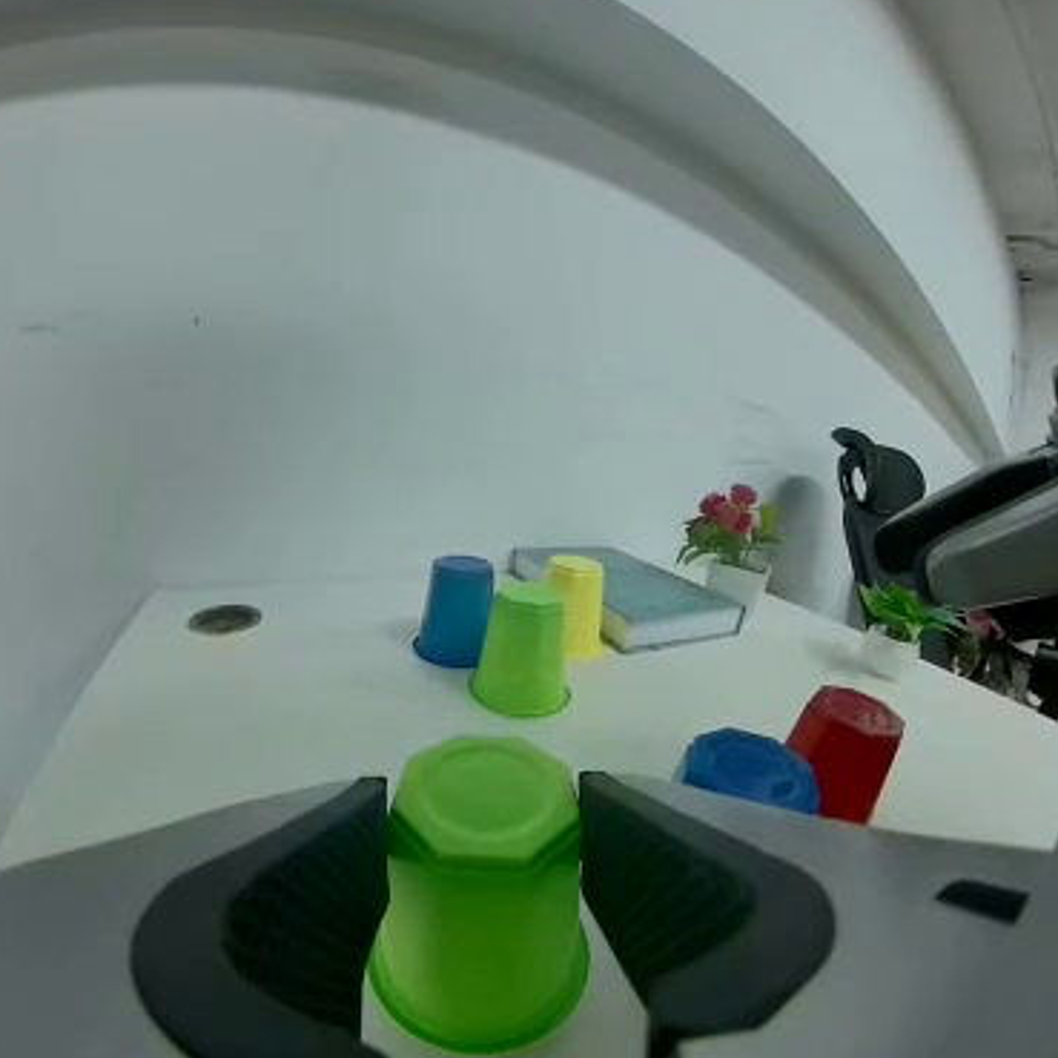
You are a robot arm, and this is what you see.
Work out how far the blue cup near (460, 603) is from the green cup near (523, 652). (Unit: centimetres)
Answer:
7.4
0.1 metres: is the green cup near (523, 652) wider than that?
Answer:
no
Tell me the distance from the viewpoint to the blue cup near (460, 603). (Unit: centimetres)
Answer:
32.5
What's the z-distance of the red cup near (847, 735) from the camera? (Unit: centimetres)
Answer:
14.8
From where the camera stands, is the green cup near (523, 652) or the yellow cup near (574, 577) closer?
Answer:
green cup
